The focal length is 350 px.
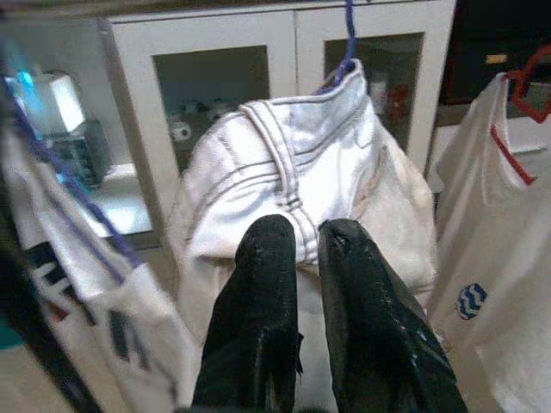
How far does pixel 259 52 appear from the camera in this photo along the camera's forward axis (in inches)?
30.07

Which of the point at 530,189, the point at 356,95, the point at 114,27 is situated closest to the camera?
the point at 356,95

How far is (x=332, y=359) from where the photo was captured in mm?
79

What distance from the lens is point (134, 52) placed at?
67.9cm

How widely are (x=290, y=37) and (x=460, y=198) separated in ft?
1.59

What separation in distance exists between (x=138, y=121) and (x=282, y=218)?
77.0cm

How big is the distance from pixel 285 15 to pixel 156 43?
0.881ft

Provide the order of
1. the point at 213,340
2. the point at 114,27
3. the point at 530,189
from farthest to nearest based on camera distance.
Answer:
the point at 114,27, the point at 530,189, the point at 213,340

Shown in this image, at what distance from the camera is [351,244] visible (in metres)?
0.08

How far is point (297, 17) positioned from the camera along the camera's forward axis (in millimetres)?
718

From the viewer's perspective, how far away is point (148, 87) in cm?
72.0

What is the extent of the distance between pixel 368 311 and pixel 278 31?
0.77 meters

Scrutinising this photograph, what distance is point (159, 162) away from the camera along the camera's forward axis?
0.81 metres

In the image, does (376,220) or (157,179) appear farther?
(157,179)

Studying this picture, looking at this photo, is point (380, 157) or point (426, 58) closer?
point (380, 157)

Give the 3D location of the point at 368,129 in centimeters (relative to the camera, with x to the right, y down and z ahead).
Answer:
(8.1, -7.1, 30.4)

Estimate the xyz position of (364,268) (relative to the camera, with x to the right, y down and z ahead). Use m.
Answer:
(0.018, 0.012, 0.070)

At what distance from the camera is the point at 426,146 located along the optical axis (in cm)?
94.1

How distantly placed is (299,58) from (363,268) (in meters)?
0.77

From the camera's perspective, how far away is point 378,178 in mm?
338

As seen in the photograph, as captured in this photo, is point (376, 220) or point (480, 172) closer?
point (376, 220)

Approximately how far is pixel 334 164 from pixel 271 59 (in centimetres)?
55.6

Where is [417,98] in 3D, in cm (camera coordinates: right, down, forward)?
(35.8, -28.3, 87.4)
